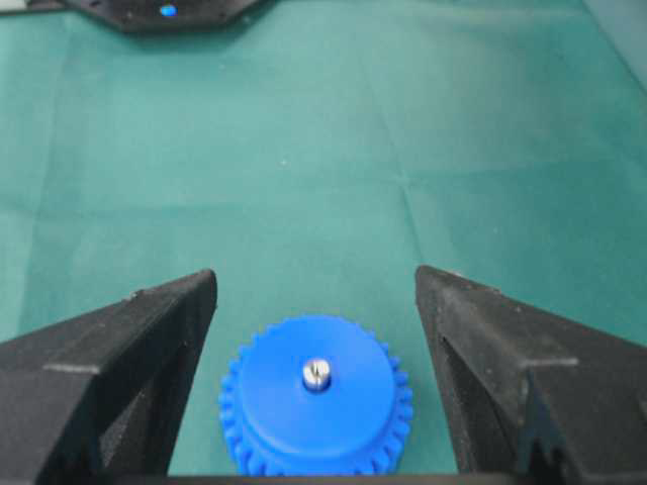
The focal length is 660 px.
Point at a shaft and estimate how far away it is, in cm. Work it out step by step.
Pixel: (315, 375)
Endpoints: (316, 359), (316, 391)
Apparent span = 391 - 359 = 32 px
Actual span ≈ 1.4 cm
Distance from the camera = focal length × actual span / apparent span = 660 × 1.4 / 32 = 28.9 cm
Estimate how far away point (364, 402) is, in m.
0.289
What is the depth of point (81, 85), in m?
0.489
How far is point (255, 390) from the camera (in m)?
0.291
